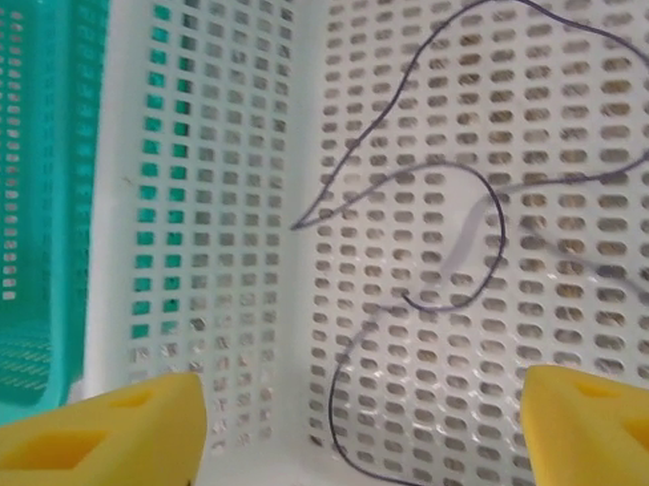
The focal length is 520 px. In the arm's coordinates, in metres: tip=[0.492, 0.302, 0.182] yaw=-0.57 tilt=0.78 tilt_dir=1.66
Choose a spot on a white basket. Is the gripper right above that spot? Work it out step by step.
White basket: pixel (277, 0)
Going straight down, the gripper lands at: (544, 320)
Offset right in the image ≈ -0.120 m
Offset up in the image ≈ 0.169 m
Image right, in the arm's axes = (cos(yaw), sin(yaw)) = (cos(-0.57), sin(-0.57)) = (0.842, -0.540)
Image up, in the arm's axes = (-sin(yaw), cos(yaw)) = (0.540, 0.842)
Move = offset right · image right + offset up · image up = -0.120 · (0.842, -0.540) + 0.169 · (0.540, 0.842) = (-0.010, 0.207) m
Target = tip + move = (0.492, 0.302) + (-0.010, 0.207) = (0.482, 0.509) m
Length of the move = √((-0.010)² + 0.207²) = 0.207 m
Lined up (within 0.02 m)? 0.207 ≥ 0.02, so no
